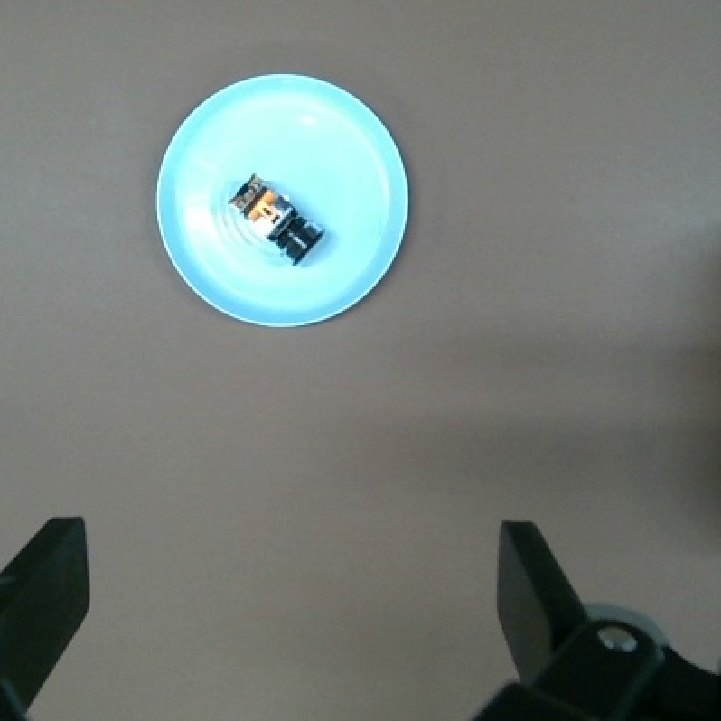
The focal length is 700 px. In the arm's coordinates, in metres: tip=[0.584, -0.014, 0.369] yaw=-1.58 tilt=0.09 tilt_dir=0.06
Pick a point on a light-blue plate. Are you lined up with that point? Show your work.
Light-blue plate: at (288, 129)
Where the gripper would land: (327, 377)
Error right in the image ~ -0.026 m
Error up in the image ~ 0.191 m
Image right, in the arm's axes = (cos(yaw), sin(yaw)) = (cos(-1.58), sin(-1.58)) = (-0.009, -1.000)
Image up, in the arm's axes = (-sin(yaw), cos(yaw)) = (1.000, -0.009)
Move = error right * image right + error up * image up = -0.026 * (-0.009, -1.000) + 0.191 * (1.000, -0.009) = (0.191, 0.024) m
Target = tip + move = (0.584, -0.014) + (0.191, 0.024) = (0.775, 0.010) m
Length of the move = sqrt(0.191**2 + 0.024**2) = 0.193 m
Lined up (within 0.02 m)? 0.193 >= 0.02, so no
